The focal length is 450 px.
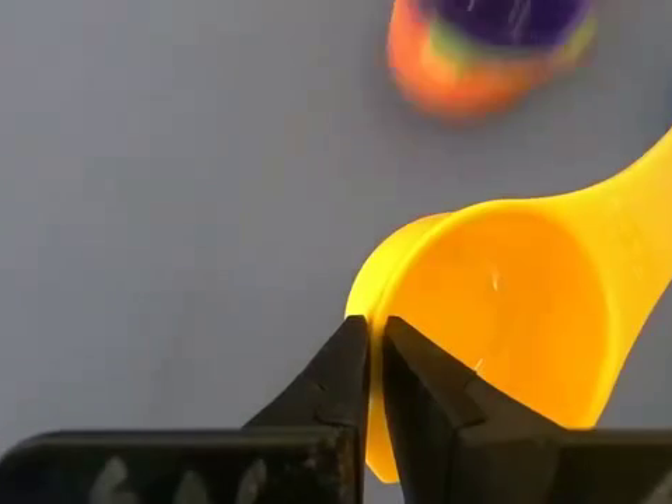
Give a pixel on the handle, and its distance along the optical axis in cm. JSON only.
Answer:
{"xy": [665, 182], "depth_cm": 13.2}

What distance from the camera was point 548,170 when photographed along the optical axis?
0.238m

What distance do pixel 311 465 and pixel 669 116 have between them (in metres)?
0.294

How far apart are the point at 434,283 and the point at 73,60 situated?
218mm

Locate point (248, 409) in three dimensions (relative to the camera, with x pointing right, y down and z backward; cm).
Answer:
(-4.3, 7.7, -22.0)

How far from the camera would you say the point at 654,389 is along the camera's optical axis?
230 millimetres

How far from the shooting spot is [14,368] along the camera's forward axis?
213 mm

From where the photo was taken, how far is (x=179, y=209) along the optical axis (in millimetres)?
224

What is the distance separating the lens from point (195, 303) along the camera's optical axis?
22.1 cm

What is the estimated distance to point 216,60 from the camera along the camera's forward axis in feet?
0.763

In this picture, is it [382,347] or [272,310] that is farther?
[272,310]

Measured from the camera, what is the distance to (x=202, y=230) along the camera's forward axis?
223 millimetres

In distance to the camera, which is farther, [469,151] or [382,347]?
[469,151]

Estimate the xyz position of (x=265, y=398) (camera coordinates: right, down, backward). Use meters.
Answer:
(-0.035, 0.072, -0.221)

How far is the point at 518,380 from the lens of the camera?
130 millimetres

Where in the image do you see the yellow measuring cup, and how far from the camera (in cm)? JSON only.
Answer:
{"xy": [513, 308], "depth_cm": 13.2}

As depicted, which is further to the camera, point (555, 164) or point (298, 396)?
point (555, 164)

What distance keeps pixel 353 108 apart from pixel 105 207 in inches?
5.27

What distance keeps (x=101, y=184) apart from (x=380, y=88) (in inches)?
5.86
